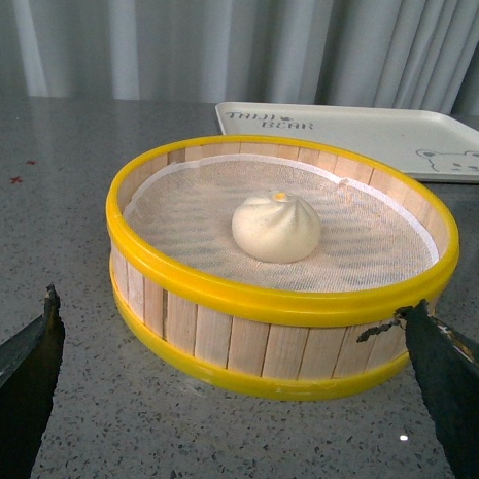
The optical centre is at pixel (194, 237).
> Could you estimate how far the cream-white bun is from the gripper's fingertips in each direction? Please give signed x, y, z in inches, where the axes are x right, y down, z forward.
(1.6, -1.1, 5.9)
